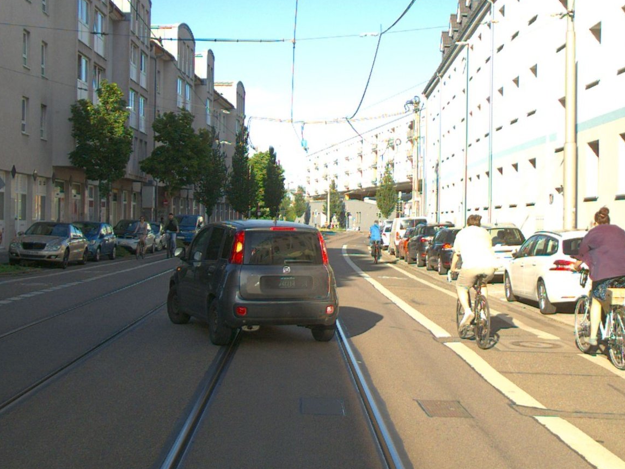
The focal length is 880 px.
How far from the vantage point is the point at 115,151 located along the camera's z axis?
3955cm

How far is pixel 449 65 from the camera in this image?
52.0 metres

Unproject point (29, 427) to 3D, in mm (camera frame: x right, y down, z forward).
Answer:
(-2107, 1366, 6582)

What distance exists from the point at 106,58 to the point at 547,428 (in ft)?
141

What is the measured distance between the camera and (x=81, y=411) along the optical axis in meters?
7.12

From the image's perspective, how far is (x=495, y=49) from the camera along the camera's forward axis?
121 ft

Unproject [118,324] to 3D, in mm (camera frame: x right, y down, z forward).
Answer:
(-2877, 1278, 13061)

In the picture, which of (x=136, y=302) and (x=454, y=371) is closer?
(x=454, y=371)

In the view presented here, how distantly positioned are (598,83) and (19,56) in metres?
23.4

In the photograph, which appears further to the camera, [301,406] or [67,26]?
[67,26]

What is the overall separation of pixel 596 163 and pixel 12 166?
2284 centimetres

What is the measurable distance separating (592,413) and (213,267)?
5368 millimetres

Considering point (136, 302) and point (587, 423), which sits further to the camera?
point (136, 302)

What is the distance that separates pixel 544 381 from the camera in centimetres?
909

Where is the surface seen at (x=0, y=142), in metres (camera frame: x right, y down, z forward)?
(-12.10, -3.38, 34.19)

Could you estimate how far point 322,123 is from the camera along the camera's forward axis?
170 ft

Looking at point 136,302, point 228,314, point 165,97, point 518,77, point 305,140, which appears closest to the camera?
point 228,314

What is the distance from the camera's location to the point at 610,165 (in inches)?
904

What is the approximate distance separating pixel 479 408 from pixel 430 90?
5637cm

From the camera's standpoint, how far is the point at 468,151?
44298 mm

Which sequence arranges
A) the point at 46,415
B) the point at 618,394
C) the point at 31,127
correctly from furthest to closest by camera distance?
the point at 31,127 > the point at 618,394 > the point at 46,415

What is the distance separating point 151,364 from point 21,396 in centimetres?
197

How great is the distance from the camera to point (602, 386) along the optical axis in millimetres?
8908
